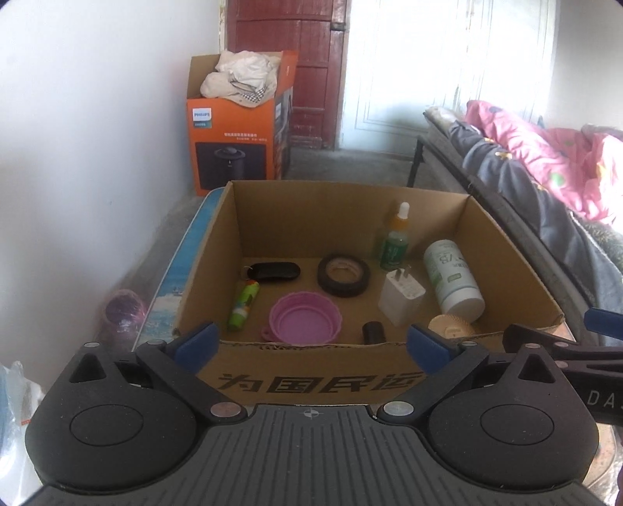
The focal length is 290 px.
Measured from the camera, what are the coordinates of the black tape roll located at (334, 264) along x right, y down, z forward? Please use millimeters.

(27, 10, 362)

Using the camera axes x right, y down, z forward, what are the x, y, z coordinates of the pink lid in millimeters?

(-11, 65, 301)

